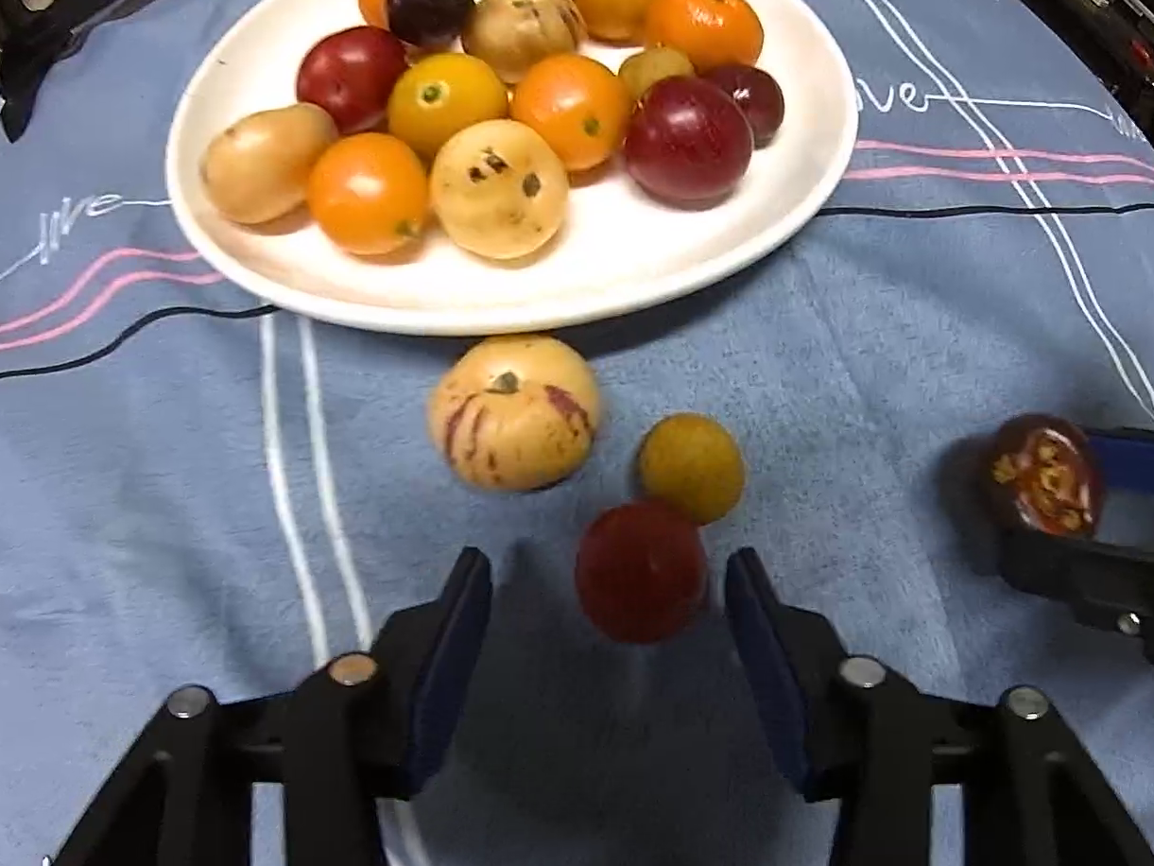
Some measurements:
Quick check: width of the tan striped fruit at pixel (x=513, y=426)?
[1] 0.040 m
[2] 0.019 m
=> 1
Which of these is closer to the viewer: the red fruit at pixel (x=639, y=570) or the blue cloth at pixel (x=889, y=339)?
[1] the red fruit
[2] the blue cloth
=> 1
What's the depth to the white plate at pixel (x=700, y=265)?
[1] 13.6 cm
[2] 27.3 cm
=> 1
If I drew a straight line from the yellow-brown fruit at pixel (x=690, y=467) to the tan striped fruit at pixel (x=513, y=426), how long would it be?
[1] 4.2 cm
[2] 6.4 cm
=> 1
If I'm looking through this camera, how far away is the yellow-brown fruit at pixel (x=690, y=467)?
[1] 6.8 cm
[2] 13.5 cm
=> 2
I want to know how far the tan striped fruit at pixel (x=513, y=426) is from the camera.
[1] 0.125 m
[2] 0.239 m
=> 1
